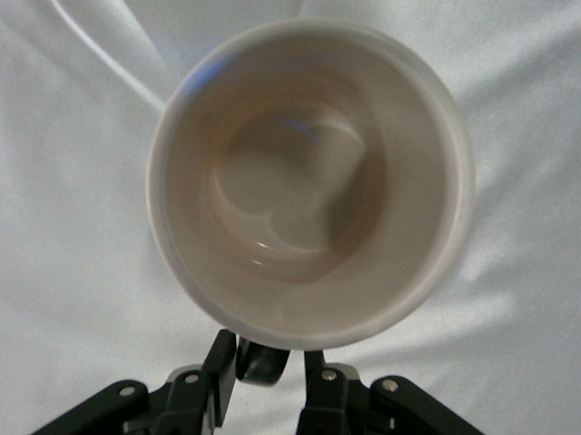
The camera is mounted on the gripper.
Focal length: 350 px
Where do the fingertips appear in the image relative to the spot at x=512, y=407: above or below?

above

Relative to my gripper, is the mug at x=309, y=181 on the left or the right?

right

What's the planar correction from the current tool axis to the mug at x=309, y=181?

right: 1.9 cm and up: 7.6 cm

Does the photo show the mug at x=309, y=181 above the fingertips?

yes

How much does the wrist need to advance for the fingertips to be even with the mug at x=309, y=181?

~2.2 cm

